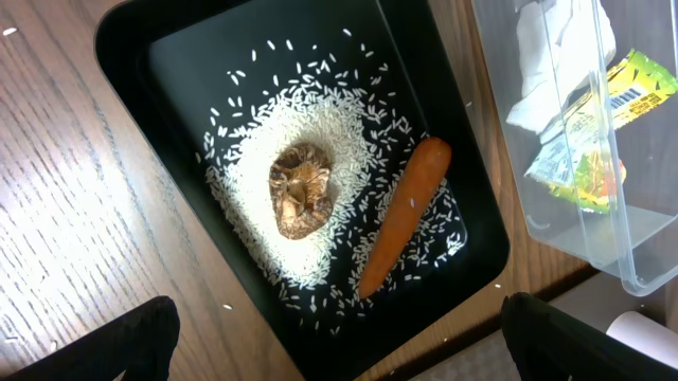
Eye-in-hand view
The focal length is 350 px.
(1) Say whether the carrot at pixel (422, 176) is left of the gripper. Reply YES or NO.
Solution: NO
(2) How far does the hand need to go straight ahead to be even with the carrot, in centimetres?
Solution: 16.1cm
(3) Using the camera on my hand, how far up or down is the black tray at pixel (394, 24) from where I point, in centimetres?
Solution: Up: 7.1cm
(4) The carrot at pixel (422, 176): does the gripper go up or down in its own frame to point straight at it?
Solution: Down
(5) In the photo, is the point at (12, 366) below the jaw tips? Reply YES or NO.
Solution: YES
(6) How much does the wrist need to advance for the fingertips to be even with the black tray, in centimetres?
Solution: 20.3cm
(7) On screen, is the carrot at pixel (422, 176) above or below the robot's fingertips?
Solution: Above
